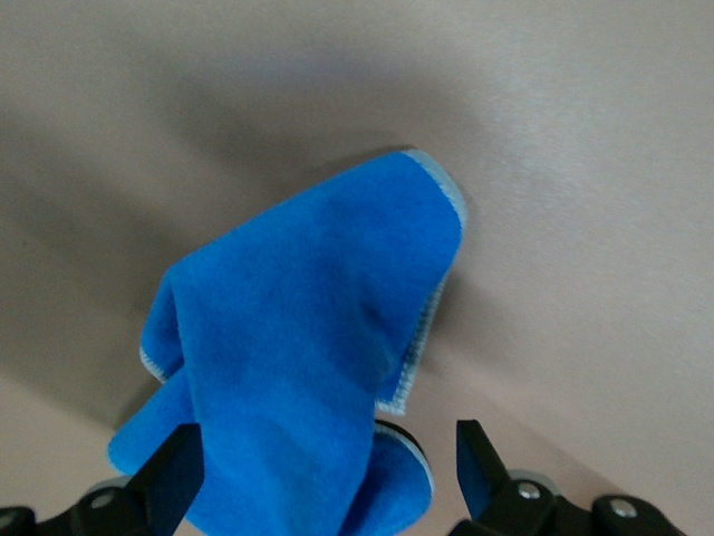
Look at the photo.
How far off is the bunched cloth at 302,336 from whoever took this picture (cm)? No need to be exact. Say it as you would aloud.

Sixteen centimetres.

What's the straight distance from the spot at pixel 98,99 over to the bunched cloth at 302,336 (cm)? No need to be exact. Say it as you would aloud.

Thirteen centimetres.

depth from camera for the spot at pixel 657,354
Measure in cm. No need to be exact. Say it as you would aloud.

Nineteen centimetres.

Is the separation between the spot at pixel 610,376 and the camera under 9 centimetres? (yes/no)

No.

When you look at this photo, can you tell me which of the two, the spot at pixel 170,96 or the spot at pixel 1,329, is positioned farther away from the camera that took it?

The spot at pixel 1,329.

